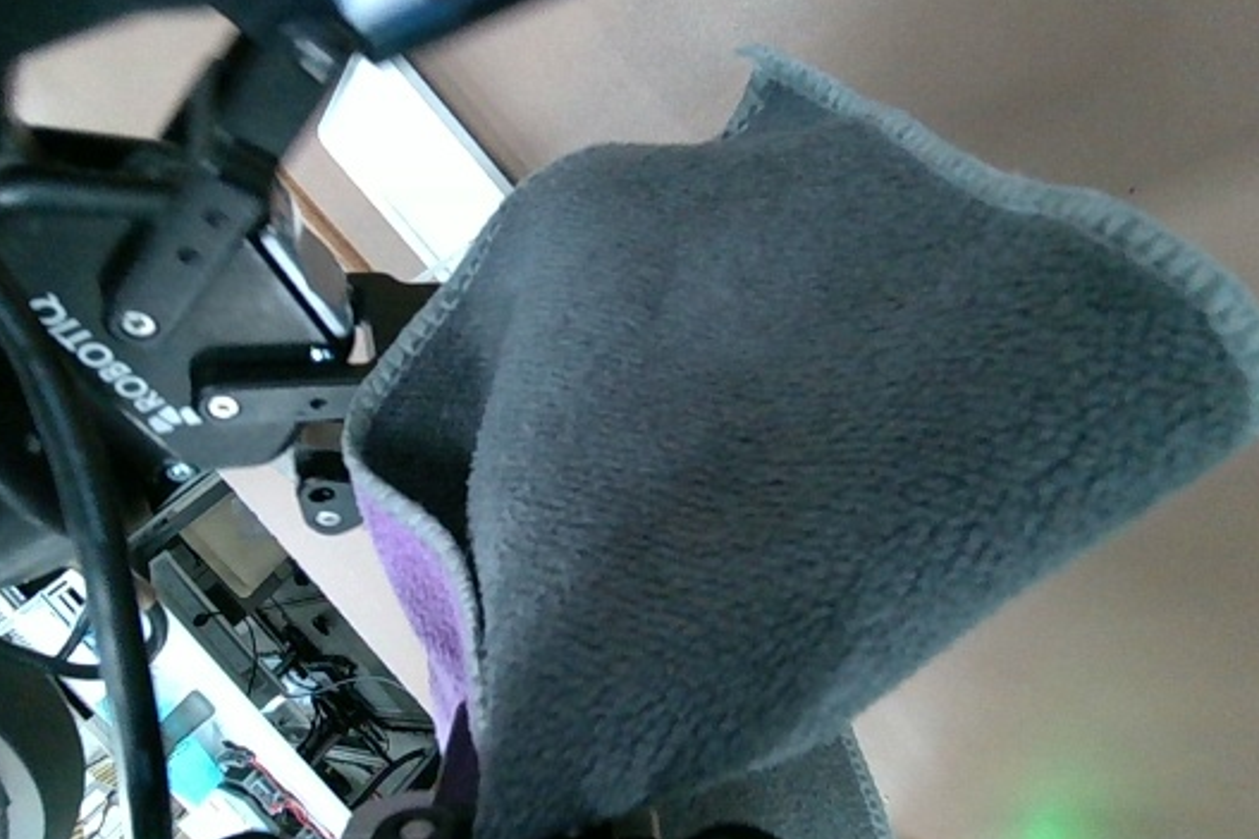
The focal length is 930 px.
I'm about to grab the grey towel seen at [756, 405]. How wide is it in centimeters? Roughly is fine. Reply in plain English.
To grasp the grey towel seen at [756, 405], the gripper must open about 12 centimeters.
How far back from the lens is the grey towel seen at [756, 405] in centimeters? Roughly is fine. Reply in plain English.
From where the picture was taken, the grey towel seen at [756, 405] is about 13 centimeters away.
